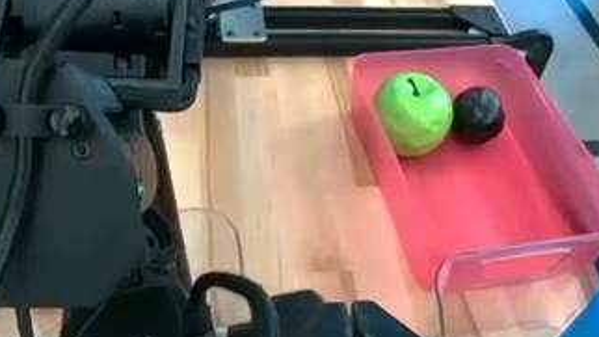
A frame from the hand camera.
At the same range, which of the pink bin at x=512, y=190 or the green apple would return more points to a depth camera?
(a) the green apple (b) the pink bin
-> b
Is the pink bin at x=512, y=190's pixel x-coordinate less than half the image width?
(a) yes (b) no
-> b
If the pink bin at x=512, y=190 were set centered on the green apple, would some of the green apple still show around it when seen from above?
(a) yes (b) no
-> b
If an object at the centre and the green apple were listed from left to right, would the green apple be listed after or before the centre object?
(a) after (b) before
-> a
